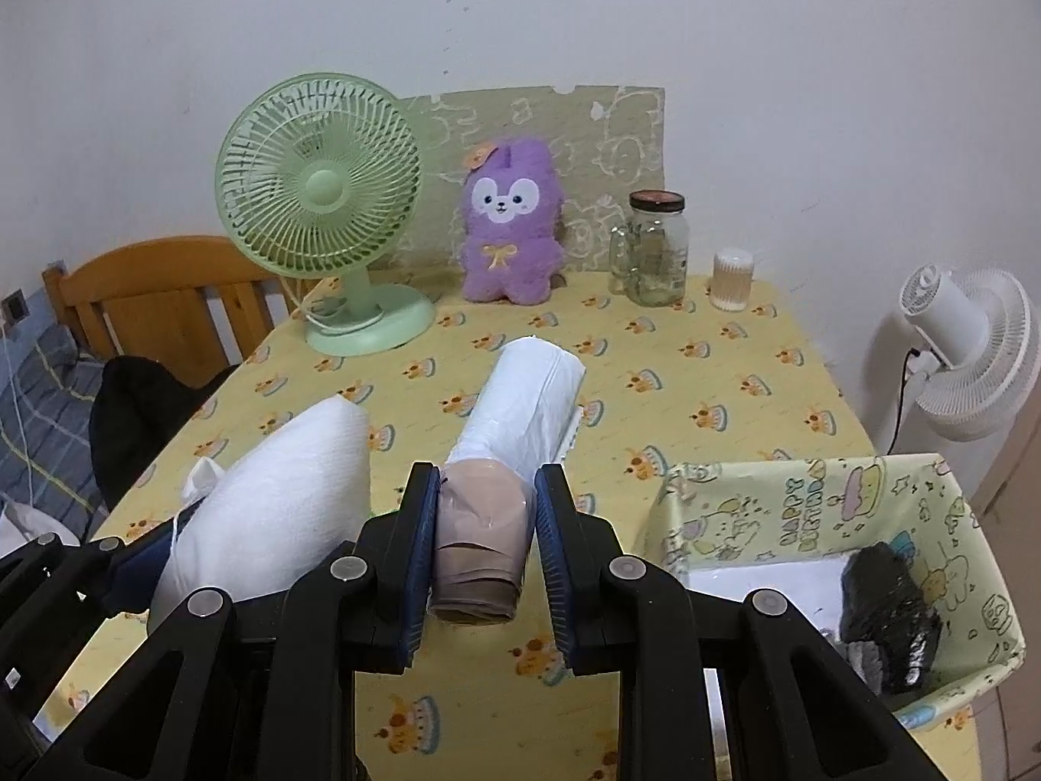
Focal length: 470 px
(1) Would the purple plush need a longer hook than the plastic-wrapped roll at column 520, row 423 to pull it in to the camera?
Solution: yes
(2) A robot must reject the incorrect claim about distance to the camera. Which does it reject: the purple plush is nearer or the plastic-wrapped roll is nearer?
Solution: the purple plush is nearer
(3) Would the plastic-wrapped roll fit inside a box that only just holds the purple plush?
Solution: yes
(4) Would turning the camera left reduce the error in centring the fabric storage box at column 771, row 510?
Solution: no
